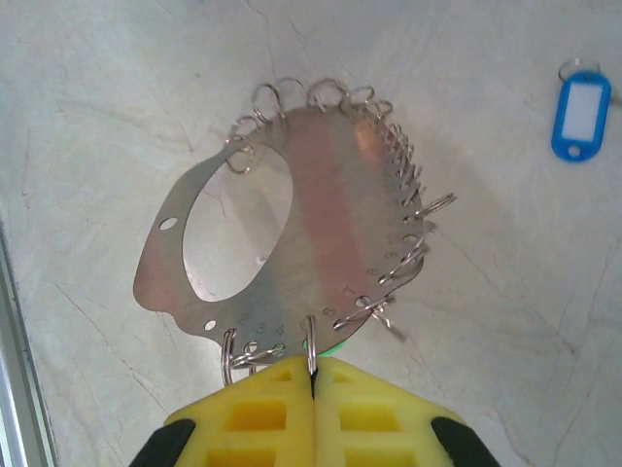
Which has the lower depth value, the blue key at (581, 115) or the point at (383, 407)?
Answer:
the point at (383, 407)
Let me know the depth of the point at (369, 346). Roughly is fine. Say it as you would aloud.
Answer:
one hundred ninety-seven millimetres
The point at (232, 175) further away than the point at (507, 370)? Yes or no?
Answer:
yes
